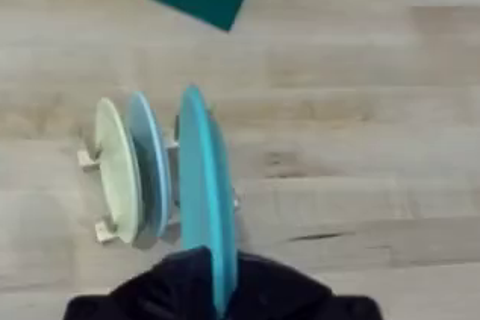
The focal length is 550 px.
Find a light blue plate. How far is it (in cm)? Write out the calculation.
Pixel: (144, 131)
Edges: (143, 95), (157, 237)
Apparent size = √((157 - 143)² + (237 - 95)²) = 143 px
Real size ≈ 10.6 cm
Depth = focal length · real size / apparent size = 550 · 10.6 / 143 = 40.8 cm
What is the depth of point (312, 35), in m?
0.557
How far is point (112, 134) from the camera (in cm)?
41.8
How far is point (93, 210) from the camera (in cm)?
48.9
